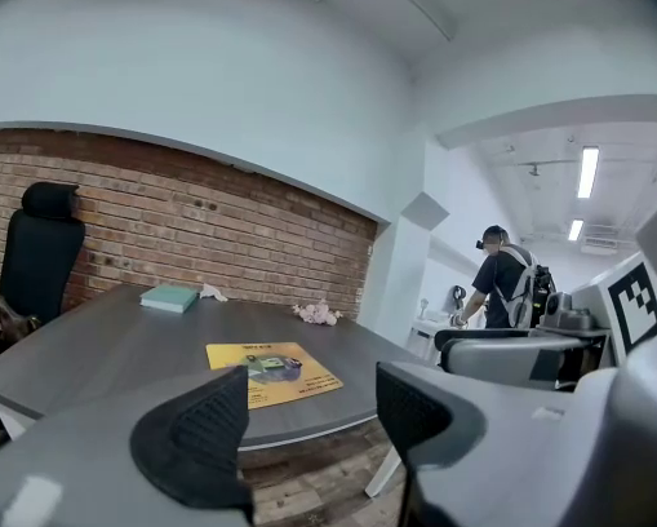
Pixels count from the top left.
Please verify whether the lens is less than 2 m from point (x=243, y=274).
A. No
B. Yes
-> B
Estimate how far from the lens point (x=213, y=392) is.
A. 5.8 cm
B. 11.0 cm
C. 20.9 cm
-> A
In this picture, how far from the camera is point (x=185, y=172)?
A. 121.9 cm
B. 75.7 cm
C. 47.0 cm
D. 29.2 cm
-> B
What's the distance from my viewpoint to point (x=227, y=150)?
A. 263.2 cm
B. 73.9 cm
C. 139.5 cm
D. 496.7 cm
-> B
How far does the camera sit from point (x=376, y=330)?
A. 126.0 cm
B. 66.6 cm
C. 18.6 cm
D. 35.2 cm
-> A
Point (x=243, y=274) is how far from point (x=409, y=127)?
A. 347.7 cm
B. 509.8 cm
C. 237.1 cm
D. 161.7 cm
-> D
